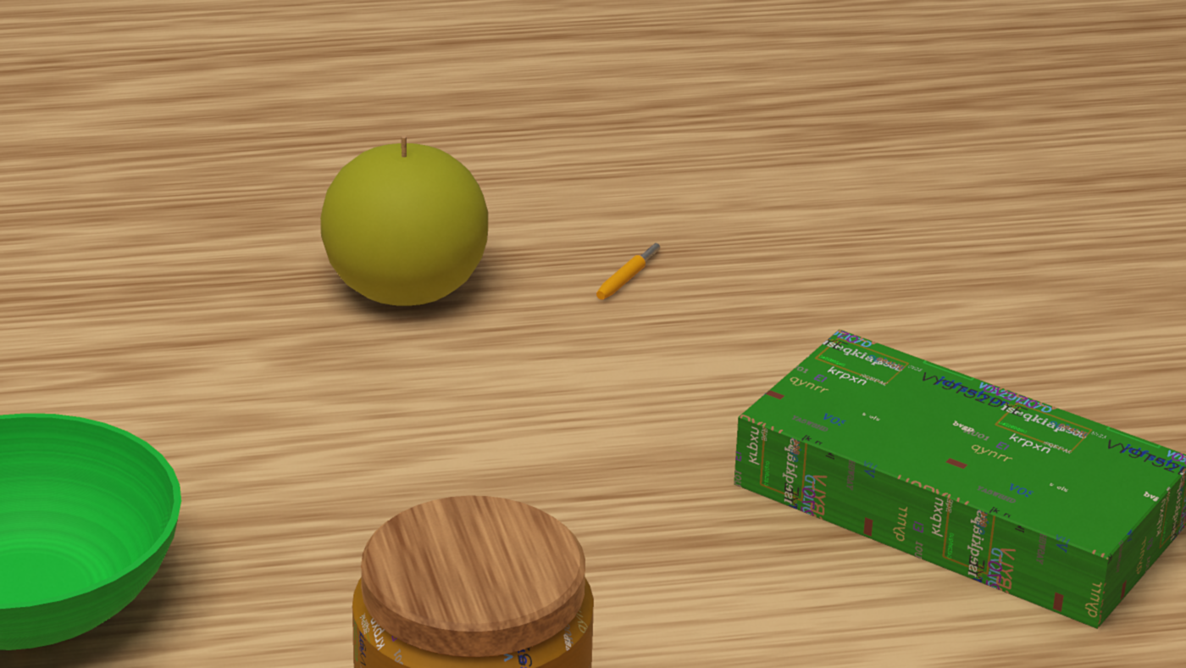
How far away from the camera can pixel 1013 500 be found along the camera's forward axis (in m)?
1.191

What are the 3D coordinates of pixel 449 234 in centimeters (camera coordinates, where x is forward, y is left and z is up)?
(133.7, 6.6, 4.6)

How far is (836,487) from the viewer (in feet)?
4.019

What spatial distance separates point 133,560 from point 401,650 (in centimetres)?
19.8

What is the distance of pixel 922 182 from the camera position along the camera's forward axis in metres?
1.491

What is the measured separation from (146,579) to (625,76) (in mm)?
541

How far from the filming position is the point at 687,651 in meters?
1.160

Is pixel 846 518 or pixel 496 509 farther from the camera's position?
pixel 846 518

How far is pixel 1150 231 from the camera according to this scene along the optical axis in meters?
1.455

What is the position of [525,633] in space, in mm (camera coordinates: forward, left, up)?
(1016, 24, -105)

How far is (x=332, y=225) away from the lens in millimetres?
1346

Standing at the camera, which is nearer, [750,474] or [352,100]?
[750,474]

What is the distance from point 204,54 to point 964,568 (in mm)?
591

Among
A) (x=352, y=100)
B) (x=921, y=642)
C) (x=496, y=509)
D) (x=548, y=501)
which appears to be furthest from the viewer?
(x=352, y=100)

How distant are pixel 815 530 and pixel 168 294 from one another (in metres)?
0.347

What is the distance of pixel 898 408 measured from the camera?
1.247 m

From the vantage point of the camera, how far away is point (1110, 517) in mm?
1182
